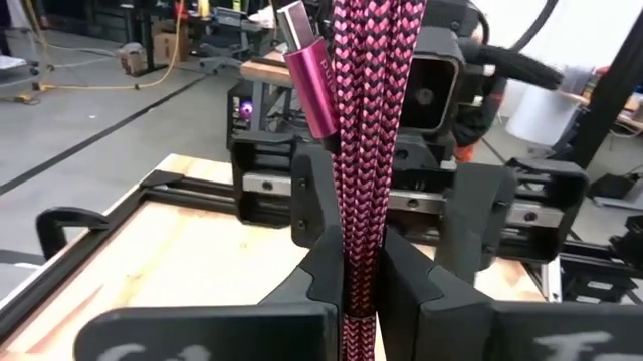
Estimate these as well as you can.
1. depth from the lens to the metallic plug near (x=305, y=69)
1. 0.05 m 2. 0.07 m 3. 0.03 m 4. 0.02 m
2
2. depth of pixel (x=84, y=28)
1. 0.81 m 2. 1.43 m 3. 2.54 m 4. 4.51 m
4
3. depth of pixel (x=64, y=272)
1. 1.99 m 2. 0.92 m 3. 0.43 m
3
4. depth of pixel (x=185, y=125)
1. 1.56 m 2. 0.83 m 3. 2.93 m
3
